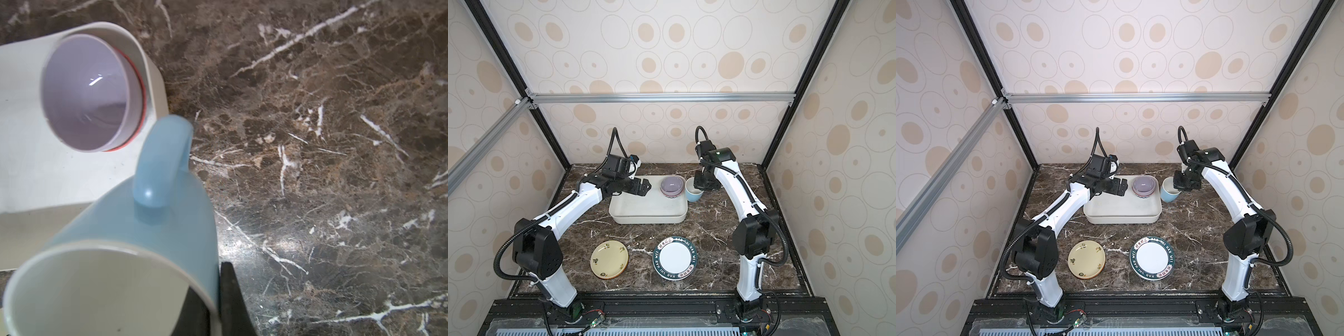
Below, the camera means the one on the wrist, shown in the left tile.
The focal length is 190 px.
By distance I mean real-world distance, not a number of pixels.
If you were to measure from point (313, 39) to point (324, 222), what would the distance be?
241mm

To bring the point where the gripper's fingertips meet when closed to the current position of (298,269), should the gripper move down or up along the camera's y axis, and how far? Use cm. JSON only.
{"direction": "down", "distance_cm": 10.1}

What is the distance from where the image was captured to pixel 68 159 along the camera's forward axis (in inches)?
11.37

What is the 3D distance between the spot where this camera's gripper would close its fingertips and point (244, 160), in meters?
0.200

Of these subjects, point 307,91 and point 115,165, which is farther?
point 115,165

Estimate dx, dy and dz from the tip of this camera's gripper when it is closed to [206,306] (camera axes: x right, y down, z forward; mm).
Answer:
(0, -3, -26)

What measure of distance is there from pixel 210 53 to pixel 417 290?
0.452m

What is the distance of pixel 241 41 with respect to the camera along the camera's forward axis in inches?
10.08

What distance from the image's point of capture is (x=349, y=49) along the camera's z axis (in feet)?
0.830

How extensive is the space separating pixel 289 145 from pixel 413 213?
19.9 cm

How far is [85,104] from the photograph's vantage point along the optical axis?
22.9 centimetres

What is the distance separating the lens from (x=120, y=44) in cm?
20.2

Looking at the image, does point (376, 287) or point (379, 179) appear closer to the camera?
point (379, 179)

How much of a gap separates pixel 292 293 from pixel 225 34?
0.381 m

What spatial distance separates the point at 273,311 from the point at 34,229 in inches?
16.96

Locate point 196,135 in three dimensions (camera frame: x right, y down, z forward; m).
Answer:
(-0.041, -0.046, 0.279)

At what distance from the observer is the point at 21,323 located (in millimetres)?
69

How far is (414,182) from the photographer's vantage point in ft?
0.908

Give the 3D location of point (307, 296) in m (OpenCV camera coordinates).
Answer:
(0.133, 0.195, 0.313)

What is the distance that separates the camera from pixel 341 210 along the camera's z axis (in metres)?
0.288

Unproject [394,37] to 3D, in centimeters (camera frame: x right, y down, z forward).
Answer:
(21.6, -15.5, 24.9)

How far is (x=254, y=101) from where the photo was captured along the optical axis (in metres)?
0.268

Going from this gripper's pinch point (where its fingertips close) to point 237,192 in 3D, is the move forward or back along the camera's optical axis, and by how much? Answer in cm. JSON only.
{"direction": "forward", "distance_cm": 19.5}

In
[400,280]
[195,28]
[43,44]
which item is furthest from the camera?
[400,280]

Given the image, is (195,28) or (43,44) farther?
(195,28)

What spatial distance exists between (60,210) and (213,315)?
35.9 centimetres

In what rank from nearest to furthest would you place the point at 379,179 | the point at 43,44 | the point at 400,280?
1. the point at 43,44
2. the point at 379,179
3. the point at 400,280
